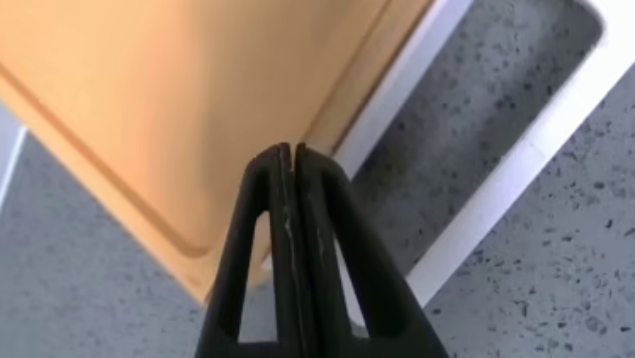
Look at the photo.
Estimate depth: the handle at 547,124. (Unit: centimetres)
18.0 cm.
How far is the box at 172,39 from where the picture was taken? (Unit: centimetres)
Depth: 19.9 cm.
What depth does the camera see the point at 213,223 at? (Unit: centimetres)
Depth: 20.0 cm.
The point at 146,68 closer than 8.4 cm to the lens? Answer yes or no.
No
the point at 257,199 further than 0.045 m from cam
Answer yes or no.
Yes
